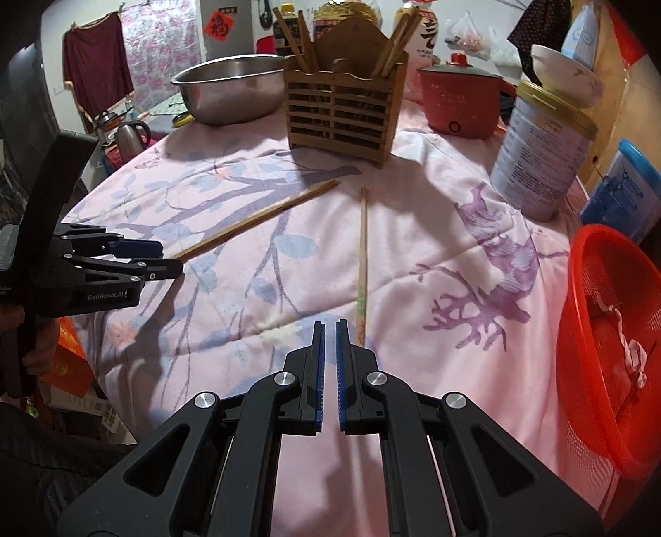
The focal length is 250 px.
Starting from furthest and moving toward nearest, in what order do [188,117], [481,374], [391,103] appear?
1. [188,117]
2. [391,103]
3. [481,374]

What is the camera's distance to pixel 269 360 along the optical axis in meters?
0.160

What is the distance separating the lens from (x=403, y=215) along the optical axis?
0.827ft

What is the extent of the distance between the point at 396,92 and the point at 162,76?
2.619 metres

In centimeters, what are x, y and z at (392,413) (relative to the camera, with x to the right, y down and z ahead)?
(1.8, 4.3, 6.3)

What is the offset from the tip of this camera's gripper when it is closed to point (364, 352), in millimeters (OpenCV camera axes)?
(12, -1, -31)

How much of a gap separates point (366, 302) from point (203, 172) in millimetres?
284

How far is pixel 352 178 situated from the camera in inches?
11.53

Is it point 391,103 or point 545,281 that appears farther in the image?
point 391,103

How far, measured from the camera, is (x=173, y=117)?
1.346m

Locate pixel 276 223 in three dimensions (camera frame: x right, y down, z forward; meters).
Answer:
(-0.053, -0.040, 0.243)

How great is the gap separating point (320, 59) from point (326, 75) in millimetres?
67

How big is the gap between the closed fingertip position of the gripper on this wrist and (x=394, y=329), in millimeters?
66

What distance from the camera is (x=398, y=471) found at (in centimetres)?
4.3

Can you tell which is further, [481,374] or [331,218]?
[331,218]

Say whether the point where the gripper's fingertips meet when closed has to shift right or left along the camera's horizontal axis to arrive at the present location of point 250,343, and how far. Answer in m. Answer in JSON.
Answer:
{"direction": "left", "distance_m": 0.058}

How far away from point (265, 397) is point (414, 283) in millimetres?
159

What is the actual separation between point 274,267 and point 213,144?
29.5 centimetres

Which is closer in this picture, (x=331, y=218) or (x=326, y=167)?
(x=331, y=218)

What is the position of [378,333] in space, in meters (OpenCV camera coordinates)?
(0.033, 0.049, 0.174)

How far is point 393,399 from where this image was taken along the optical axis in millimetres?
69

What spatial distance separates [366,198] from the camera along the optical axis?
0.268 meters

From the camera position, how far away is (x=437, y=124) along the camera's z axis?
394 millimetres

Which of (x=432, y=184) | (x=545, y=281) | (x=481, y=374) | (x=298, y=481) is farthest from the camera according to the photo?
(x=432, y=184)

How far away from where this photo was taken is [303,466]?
0.113 m

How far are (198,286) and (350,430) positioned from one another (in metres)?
0.178

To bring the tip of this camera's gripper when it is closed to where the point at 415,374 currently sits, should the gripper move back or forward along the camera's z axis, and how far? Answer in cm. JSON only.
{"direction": "forward", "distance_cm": 2.5}
